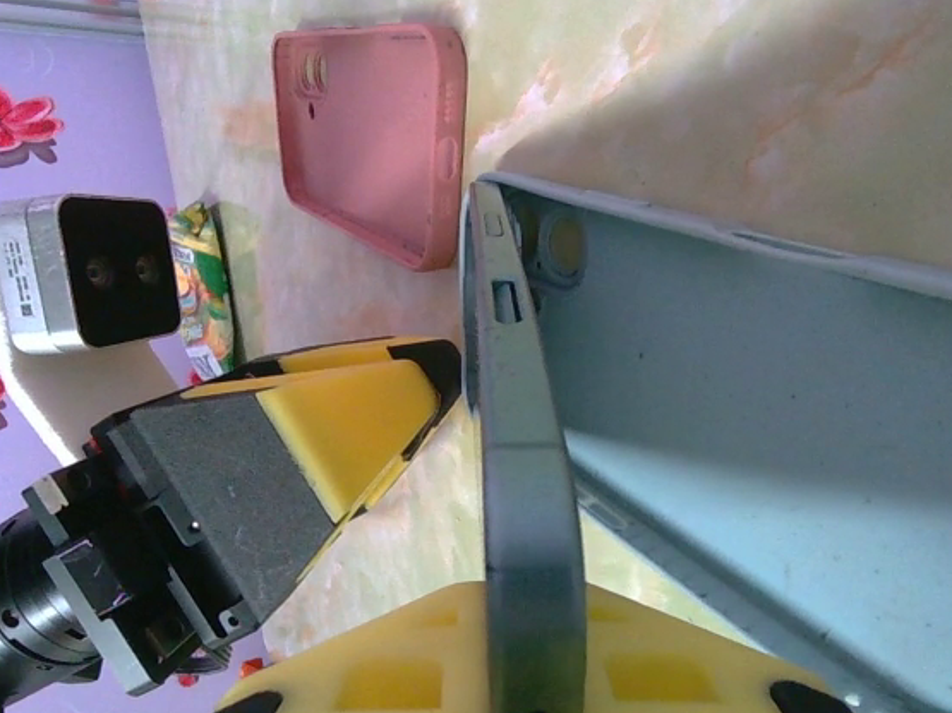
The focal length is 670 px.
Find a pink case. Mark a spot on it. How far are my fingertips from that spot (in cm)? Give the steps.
Where the fingertips would meet: at (526, 613), depth ≈ 9.3 cm
Pink case: at (369, 98), depth ≈ 24.4 cm
Forward = object depth - fingertip depth = 24.4 - 9.3 = 15.1 cm
Right of the fingertips ≈ -5.5 cm
Down from the fingertips ≈ -12.9 cm
Total distance = √(forward² + right² + down²) = √(15.1² + (-5.5)² + (-12.9)²) = 20.6 cm
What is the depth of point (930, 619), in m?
0.104
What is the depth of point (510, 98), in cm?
17.7
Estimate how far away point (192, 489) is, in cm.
16.0
